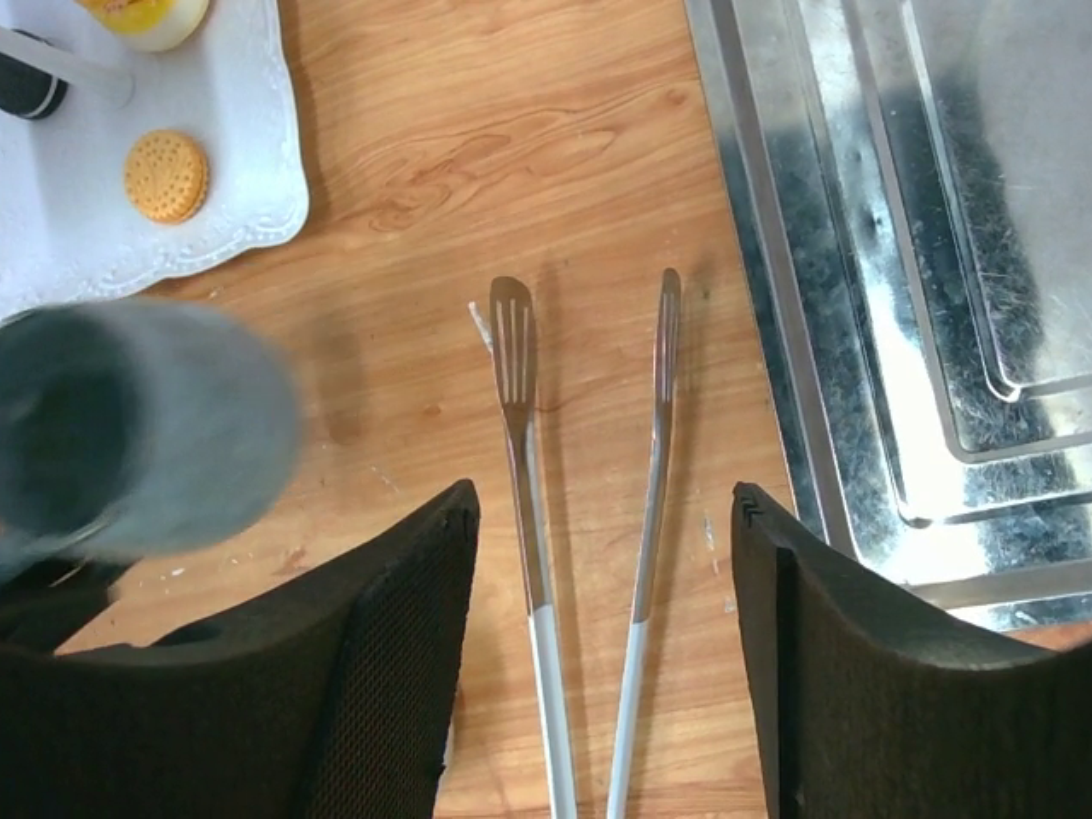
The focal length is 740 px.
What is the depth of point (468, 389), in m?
0.349
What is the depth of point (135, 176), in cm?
38.2
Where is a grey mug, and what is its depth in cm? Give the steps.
Location: (128, 427)
Opposite edges: (113, 302), (141, 556)
Size in pixels = sqrt((141 - 113)**2 + (556 - 302)**2) = 256 px
True size ~ 8.6 cm
Depth = focal length * true size / size in pixels = 740 * 8.6 / 256 = 24.9 cm
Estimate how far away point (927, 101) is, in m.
0.296
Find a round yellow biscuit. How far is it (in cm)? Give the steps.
Location: (168, 174)
Opposite edges: (166, 130), (166, 222)
Size in pixels = 222 - 130 = 92 px
True size ~ 4.8 cm
Depth = focal length * true size / size in pixels = 740 * 4.8 / 92 = 38.6 cm
